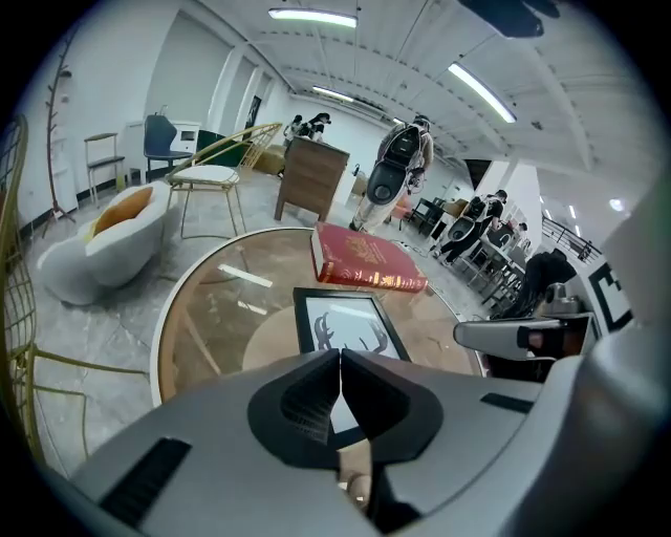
quick q: the spot at (273, 254) farther from cam than the spot at (351, 277)?
A) No
B) Yes
B

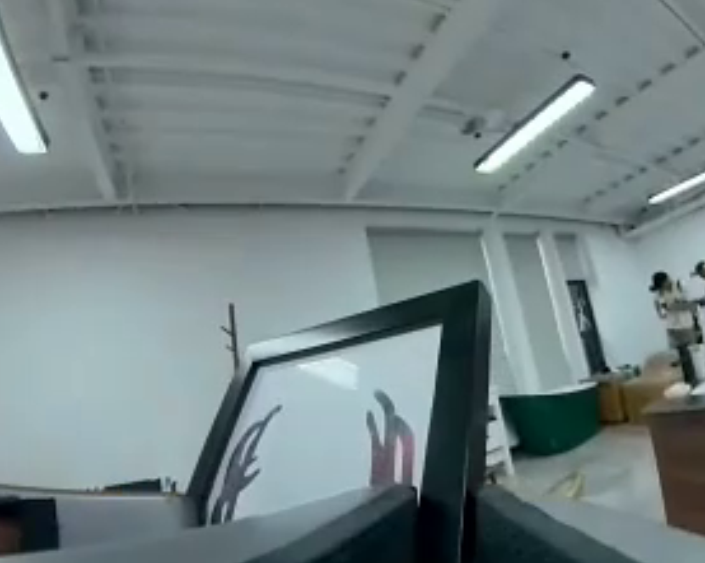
quick q: the spot at (456, 220) farther from cam than the spot at (444, 75)?
A) No
B) Yes
B

